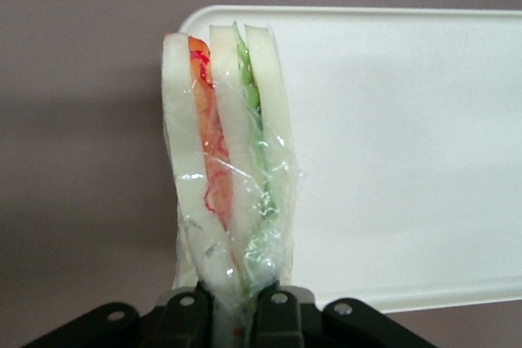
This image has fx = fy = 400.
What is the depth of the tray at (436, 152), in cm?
36.3
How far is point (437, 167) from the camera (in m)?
0.351
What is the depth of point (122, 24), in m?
0.294
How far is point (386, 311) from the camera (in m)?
0.370
